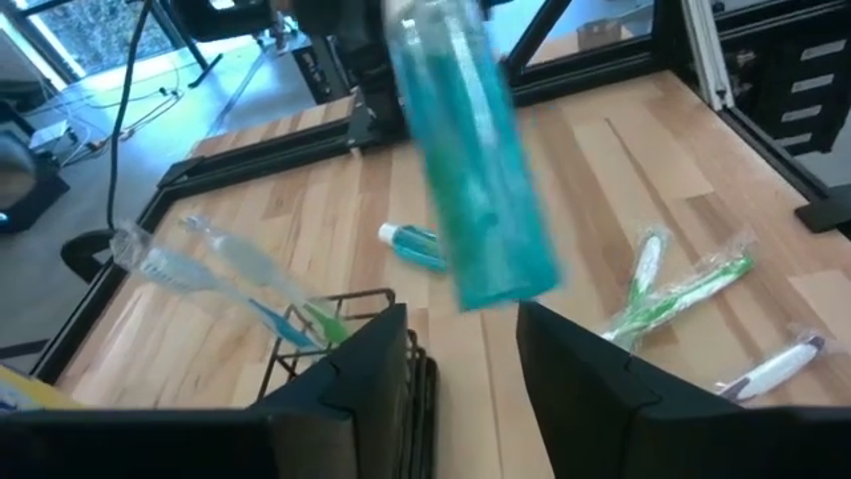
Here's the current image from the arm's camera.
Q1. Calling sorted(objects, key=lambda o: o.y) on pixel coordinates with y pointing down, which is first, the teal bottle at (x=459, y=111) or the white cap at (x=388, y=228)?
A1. the teal bottle

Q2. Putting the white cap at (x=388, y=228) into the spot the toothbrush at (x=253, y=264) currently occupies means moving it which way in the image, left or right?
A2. left

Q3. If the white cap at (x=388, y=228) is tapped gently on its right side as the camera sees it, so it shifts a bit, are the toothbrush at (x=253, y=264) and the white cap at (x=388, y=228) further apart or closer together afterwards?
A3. closer together

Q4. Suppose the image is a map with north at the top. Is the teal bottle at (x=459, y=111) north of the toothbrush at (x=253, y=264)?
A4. yes

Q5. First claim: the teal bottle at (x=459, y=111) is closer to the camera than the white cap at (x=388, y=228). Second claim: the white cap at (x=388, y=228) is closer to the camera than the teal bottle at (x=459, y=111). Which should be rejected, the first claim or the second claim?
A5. the second claim

